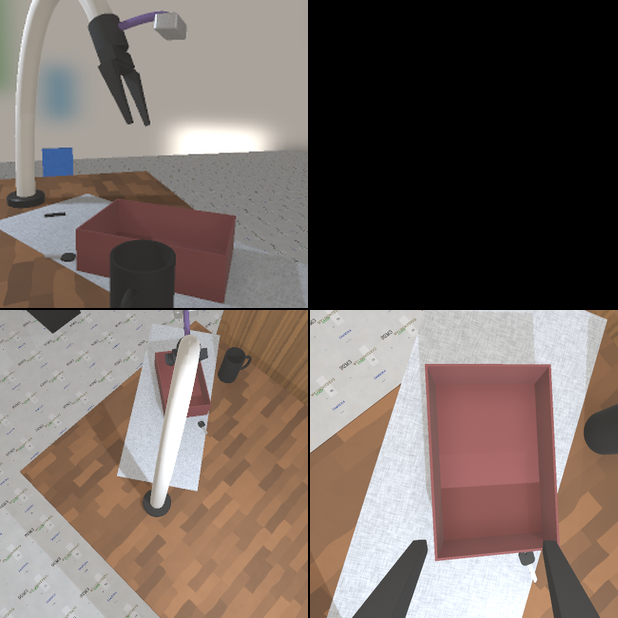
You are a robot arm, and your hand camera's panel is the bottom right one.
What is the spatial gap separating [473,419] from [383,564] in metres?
0.243

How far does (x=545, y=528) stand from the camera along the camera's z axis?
340mm

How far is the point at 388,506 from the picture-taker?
1.217 feet

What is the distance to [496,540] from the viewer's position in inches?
13.40

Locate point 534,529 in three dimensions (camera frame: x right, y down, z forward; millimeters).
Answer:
(107, 99, 361)

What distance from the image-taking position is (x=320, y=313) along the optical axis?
1180 mm

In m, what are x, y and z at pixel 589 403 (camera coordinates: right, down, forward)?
(0.197, -0.094, 0.362)

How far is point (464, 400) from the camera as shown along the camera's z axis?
0.365 meters

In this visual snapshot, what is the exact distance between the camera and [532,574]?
0.361 meters

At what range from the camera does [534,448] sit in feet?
1.186

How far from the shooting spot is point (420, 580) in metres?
0.369

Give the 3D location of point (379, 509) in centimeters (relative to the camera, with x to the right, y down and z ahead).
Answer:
(-11.5, 6.5, 37.1)

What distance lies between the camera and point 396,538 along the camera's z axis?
0.371m
